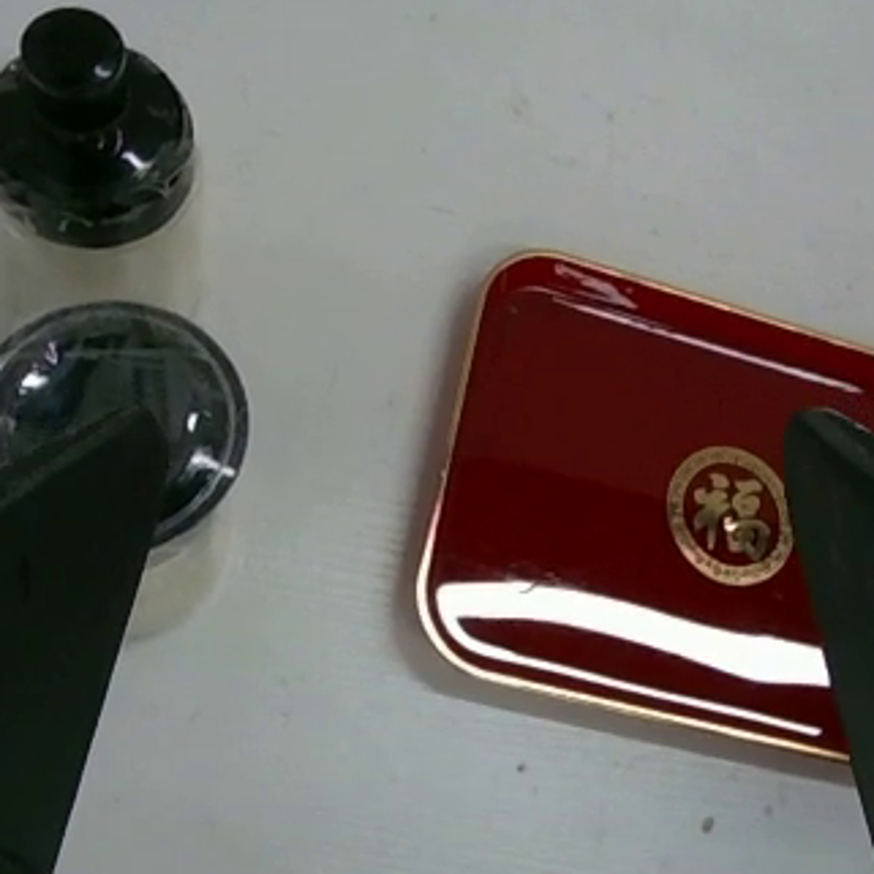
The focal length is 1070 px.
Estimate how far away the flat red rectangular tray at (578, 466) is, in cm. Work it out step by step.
True span: about 16.6 cm
Edge pixels: (655, 717), (768, 319)
Span in the image = sqrt((768 - 655)^2 + (717 - 319)^2) = 414 px
Distance = focal length * true span / span in the image = 1070 * 16.6 / 414 = 42.9 cm
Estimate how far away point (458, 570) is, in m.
0.38
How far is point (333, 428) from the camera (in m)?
0.39
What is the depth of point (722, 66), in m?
0.52
